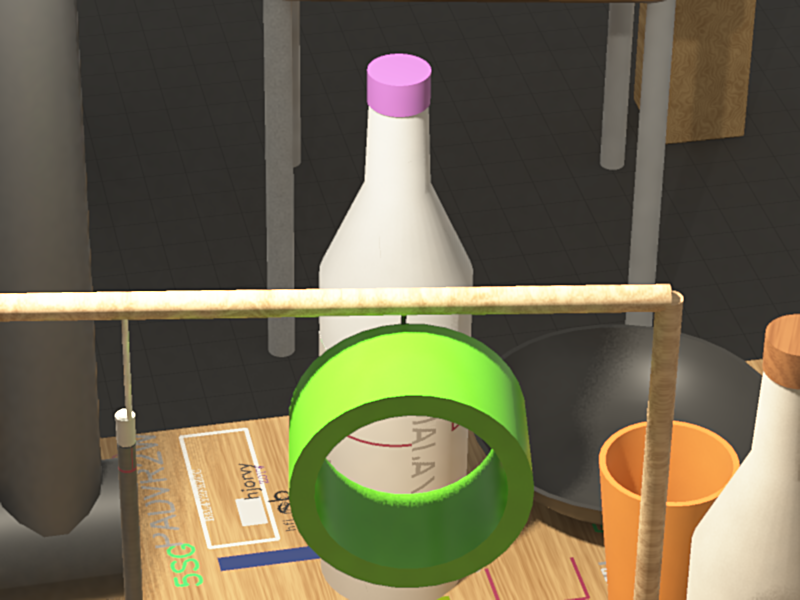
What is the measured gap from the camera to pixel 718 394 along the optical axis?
5.506 feet

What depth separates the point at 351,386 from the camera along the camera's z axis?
116.0 cm

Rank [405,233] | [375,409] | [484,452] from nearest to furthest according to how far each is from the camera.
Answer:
[375,409] → [405,233] → [484,452]

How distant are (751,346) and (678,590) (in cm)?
172.8

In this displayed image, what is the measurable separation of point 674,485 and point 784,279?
71.27 inches

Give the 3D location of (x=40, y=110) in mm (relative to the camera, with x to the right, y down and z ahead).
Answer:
(-152, -80, 1263)

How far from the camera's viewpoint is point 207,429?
5.517 ft

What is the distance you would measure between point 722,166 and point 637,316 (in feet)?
1.356

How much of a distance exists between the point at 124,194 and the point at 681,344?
5.981ft

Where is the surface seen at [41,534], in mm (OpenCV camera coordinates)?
(-167, 109, 1394)

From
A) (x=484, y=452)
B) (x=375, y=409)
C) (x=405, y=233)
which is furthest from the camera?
(x=484, y=452)

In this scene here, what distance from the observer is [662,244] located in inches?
132.87

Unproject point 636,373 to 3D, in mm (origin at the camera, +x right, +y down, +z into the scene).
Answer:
(134, 42, 1698)

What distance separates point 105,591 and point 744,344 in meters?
1.874

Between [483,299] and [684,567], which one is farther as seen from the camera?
[684,567]

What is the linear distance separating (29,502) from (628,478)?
0.322 meters

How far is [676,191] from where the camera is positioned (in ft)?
11.376

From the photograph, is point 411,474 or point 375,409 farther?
point 411,474

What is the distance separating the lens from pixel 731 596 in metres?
1.281

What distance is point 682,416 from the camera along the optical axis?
5.521 feet

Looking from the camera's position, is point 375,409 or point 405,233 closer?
point 375,409

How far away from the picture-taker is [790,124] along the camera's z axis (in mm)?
3595

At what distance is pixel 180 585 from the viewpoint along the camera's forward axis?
61.78 inches
